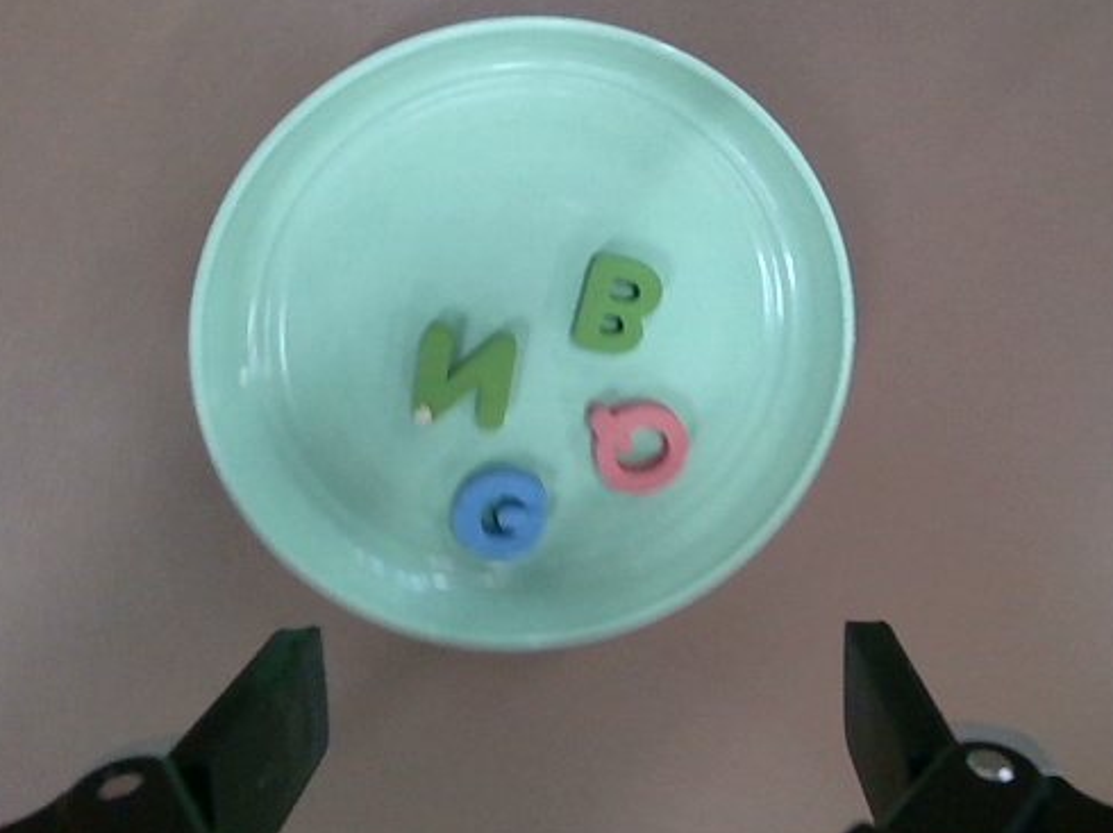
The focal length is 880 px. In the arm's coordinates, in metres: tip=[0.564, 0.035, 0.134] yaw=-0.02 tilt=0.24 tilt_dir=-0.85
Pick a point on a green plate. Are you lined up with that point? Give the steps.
Green plate: pixel (448, 180)
Spot straight below the gripper: (539, 383)
Gap right in the picture ~ -0.025 m
Gap up in the picture ~ 0.069 m
Picture right, in the arm's axes = (cos(yaw), sin(yaw)) = (cos(-0.02), sin(-0.02)) = (1.000, -0.020)
Picture up, in the arm's axes = (-sin(yaw), cos(yaw)) = (0.020, 1.000)
Move = gap right * picture right + gap up * picture up = -0.025 * (1.000, -0.020) + 0.069 * (0.020, 1.000) = (-0.024, 0.070) m
Goal = tip + move = (0.564, 0.035) + (-0.024, 0.070) = (0.540, 0.105) m
Length of the move = sqrt((-0.024)**2 + 0.070**2) = 0.074 m
Lined up (within 0.02 m)? 0.074 >= 0.02, so no
